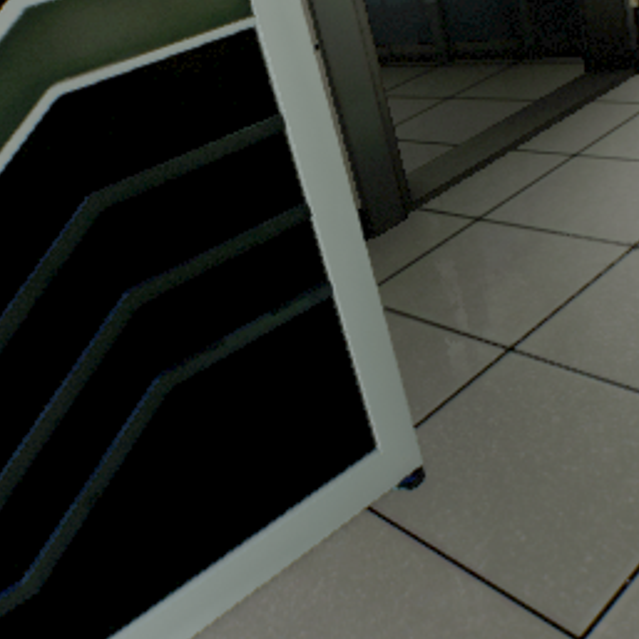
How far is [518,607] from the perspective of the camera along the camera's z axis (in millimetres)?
1204

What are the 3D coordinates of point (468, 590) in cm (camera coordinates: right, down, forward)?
(22, 38, 125)

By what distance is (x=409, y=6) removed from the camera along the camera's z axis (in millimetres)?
4230

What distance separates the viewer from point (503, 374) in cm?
167

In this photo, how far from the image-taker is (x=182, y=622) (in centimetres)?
128

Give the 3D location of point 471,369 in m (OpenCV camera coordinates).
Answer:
(0.32, 0.09, 1.72)

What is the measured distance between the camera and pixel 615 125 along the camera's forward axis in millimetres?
2710

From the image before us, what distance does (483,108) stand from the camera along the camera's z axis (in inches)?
129

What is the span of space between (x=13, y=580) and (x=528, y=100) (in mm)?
2750

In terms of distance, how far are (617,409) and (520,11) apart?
2.76m

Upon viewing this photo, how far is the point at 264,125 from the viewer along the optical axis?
112 cm

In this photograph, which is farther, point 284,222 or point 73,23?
point 284,222

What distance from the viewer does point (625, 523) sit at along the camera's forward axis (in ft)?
4.18

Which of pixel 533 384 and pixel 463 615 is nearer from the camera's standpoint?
pixel 463 615

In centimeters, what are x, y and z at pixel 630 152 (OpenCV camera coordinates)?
(99, -54, 247)

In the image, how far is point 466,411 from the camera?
160cm

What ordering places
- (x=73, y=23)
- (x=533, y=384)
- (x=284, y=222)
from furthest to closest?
(x=533, y=384)
(x=284, y=222)
(x=73, y=23)

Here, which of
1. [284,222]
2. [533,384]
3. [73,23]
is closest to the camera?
[73,23]

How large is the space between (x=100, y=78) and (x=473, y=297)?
1.21 metres

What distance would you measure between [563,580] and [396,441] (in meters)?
0.35

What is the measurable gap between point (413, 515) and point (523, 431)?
269 millimetres

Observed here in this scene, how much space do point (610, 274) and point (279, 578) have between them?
1051 mm

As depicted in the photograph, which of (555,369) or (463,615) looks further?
(555,369)
